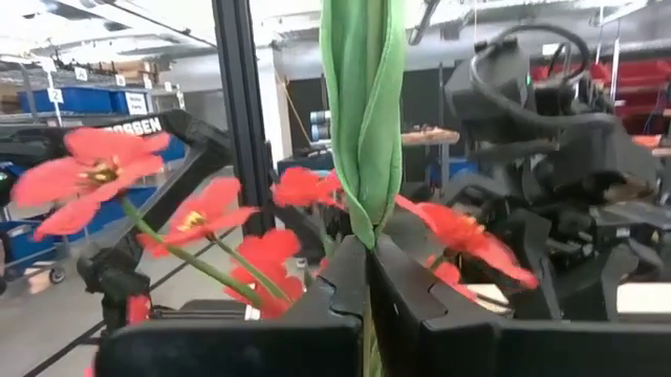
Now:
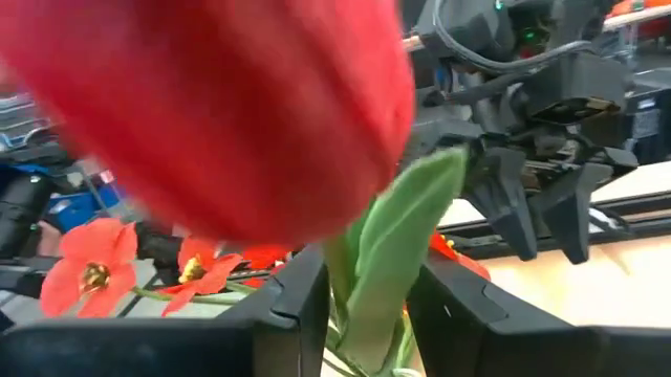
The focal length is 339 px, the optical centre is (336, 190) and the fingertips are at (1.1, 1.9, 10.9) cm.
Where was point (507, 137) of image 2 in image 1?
[530, 206]
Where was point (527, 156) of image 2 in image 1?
[551, 228]
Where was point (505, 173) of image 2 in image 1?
[529, 241]
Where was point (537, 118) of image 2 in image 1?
[561, 193]
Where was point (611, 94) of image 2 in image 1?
[645, 175]
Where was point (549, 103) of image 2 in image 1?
[579, 174]
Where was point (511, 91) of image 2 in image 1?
[534, 163]
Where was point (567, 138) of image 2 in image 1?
[591, 220]
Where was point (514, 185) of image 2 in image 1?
[538, 256]
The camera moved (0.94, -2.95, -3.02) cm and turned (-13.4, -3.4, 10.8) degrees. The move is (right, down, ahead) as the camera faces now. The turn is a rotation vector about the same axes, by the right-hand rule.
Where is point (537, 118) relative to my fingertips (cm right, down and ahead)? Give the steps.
Same point in image 1: (561, 193)
Lens distortion: small
Corrected for the turn = (561, 193) rotated by (13.4, 3.4, -10.8) degrees = (590, 63)
Disparity in y = 63 - 118 = -55 px
Pixels from centre = 63 - 190 = -127 px
Depth = (focal length * move down - pixels from centre * move ahead) / disparity = (339 * (-2.95) - (-127) * (-3.02)) / (-55) = (-1000.05 - 383.54) / (-55) = -1383.59 / (-55) = 25.2 cm
Right of the camera = (x - centre x) * depth / focal length = (537 - 336) * 25.2 / 339 = 14.9 cm
Down from the camera = (y - centre y) * depth / focal length = (118 - 190) * 25.2 / 339 = -5.4 cm
Offset = (right, down, depth) - fingertips = (14.9, -5.4, 25.2) - (1.1, 1.9, 10.9) = (13.8, -7.3, 14.3) cm
If I closed now, would that point be between the fingertips? no
